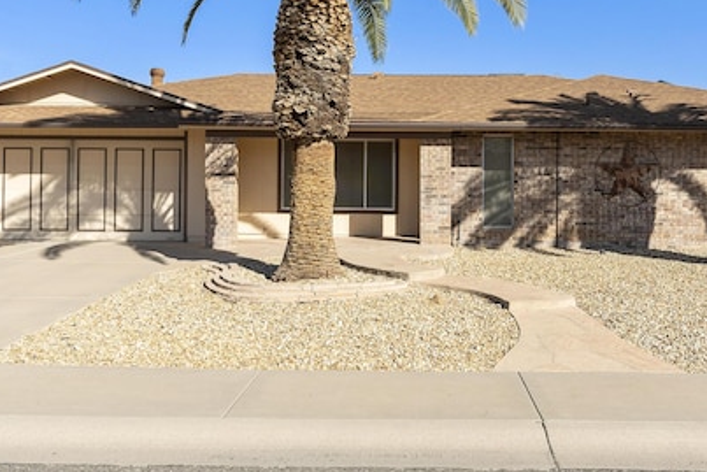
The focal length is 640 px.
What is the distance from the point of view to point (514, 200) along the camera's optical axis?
49.3ft

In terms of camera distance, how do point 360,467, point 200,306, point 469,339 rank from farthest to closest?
point 200,306 → point 469,339 → point 360,467

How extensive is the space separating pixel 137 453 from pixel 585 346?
447cm

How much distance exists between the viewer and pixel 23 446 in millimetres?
4805

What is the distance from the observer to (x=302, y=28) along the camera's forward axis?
939 cm

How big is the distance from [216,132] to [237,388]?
10.3 metres

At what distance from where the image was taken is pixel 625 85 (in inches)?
731

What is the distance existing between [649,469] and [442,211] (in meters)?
10.9

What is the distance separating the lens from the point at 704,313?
8.19 m

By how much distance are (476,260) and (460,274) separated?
77.3 inches

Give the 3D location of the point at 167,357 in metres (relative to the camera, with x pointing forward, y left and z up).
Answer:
(6.71, 1.85, -1.20)

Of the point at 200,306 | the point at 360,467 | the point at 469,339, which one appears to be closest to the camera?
the point at 360,467

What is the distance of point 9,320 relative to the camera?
839 cm

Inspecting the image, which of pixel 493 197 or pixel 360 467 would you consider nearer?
pixel 360 467

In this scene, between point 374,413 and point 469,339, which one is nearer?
point 374,413

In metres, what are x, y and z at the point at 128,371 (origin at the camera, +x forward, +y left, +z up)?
(6.22, 2.06, -1.24)

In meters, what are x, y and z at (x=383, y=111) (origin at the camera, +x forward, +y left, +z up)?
(15.59, -0.75, 3.08)

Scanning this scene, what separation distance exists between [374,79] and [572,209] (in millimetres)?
8036

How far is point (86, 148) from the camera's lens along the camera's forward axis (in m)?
16.5

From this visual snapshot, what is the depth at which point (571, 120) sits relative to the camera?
1442 cm

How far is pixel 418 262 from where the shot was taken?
11.9 m

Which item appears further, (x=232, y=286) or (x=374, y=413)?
(x=232, y=286)

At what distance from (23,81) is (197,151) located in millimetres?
4948
